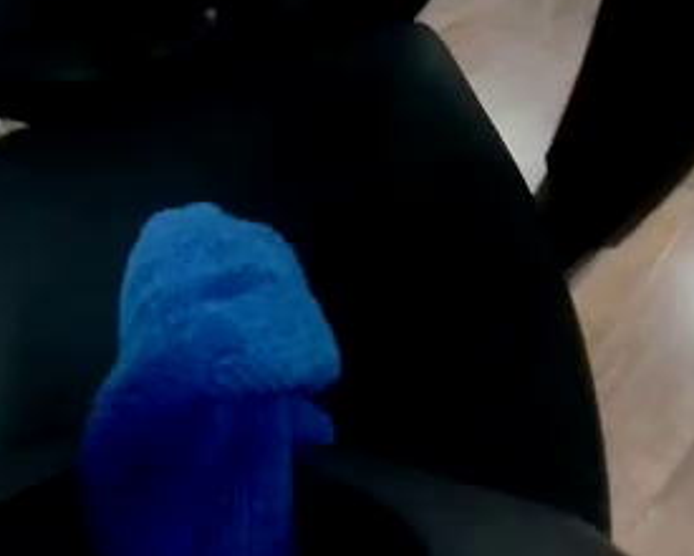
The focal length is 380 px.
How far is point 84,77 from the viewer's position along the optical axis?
268 mm

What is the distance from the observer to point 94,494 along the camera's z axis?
64mm

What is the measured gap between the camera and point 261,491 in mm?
71

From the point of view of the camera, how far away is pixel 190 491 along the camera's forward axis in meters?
0.066

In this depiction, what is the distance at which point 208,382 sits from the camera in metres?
0.068

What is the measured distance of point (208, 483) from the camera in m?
0.067
